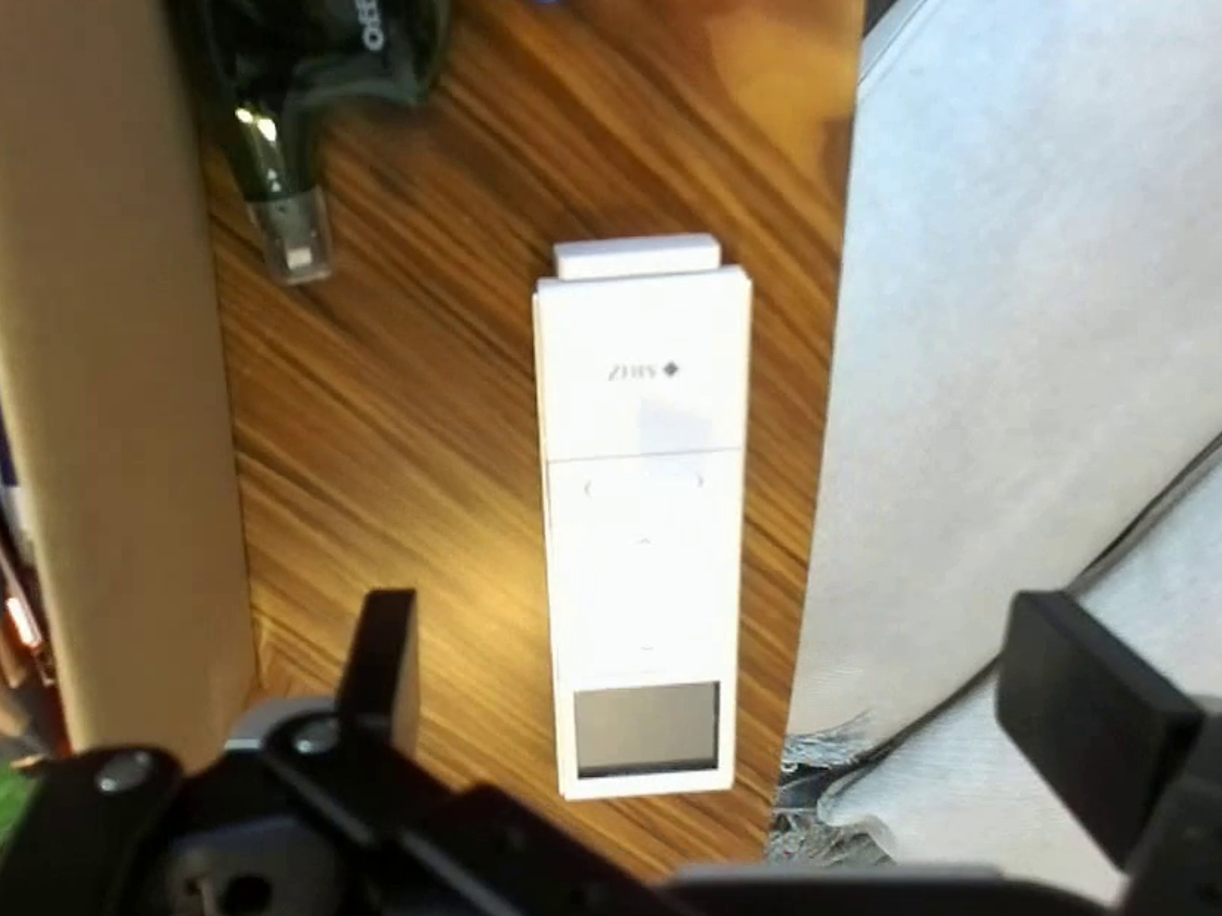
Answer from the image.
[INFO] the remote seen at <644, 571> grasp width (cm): 4.3
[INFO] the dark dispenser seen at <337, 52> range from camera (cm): 19.2
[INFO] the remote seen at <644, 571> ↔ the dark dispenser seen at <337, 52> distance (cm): 12.1
